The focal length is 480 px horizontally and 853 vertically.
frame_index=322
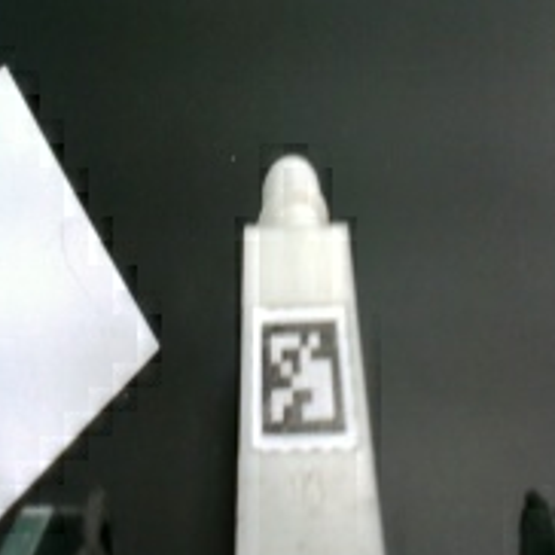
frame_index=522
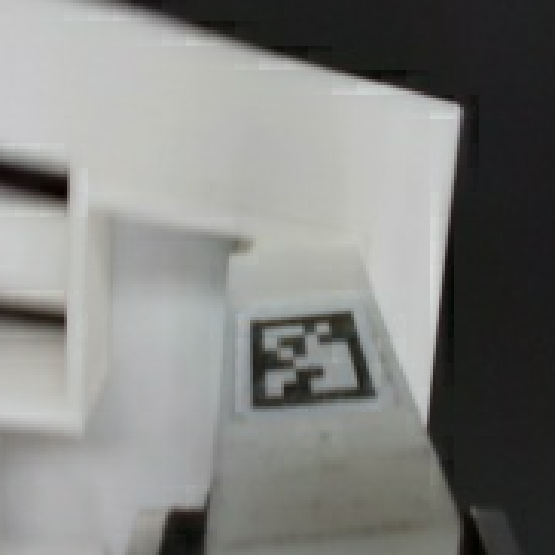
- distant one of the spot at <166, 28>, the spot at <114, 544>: The spot at <114, 544>
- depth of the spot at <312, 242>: 121 millimetres
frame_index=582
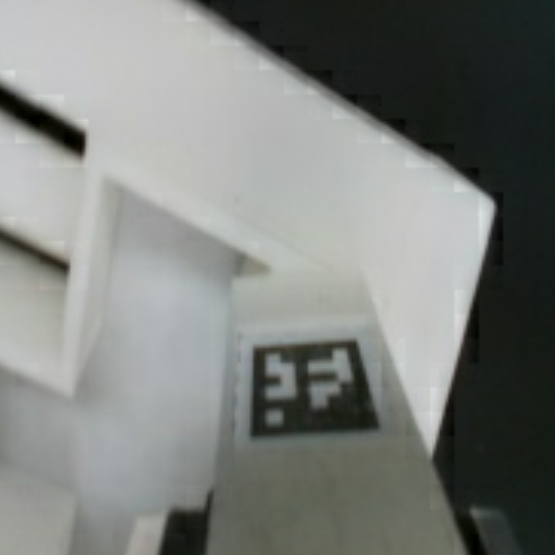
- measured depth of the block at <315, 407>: 76 millimetres
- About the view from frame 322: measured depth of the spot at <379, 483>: 139 millimetres
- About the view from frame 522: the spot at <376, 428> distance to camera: 70 millimetres
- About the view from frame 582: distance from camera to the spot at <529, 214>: 146 millimetres
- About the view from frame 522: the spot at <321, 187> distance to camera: 120 millimetres
